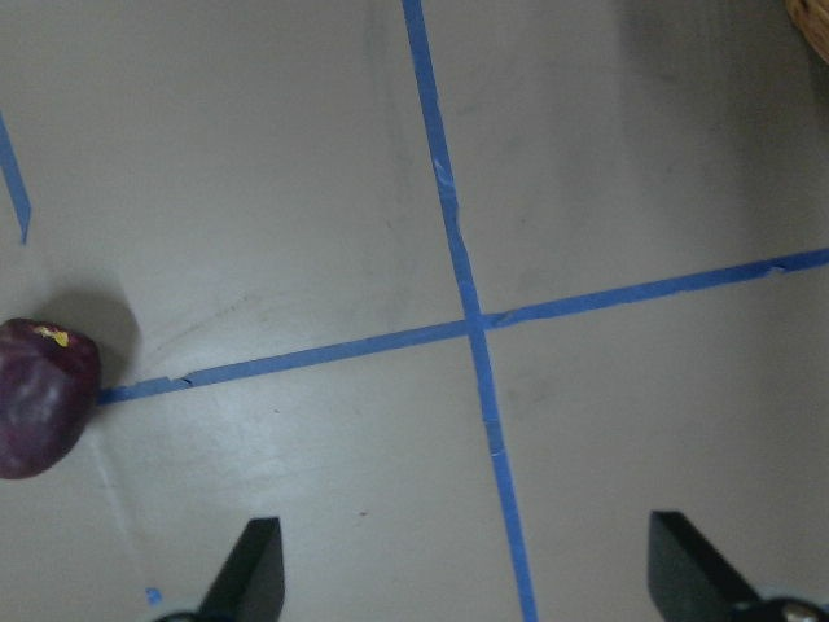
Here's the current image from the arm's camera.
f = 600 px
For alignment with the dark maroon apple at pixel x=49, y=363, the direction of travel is left.
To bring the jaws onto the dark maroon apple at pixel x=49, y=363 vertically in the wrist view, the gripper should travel 0.015 meters up.
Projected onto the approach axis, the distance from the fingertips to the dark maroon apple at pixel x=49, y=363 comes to 0.163 meters.
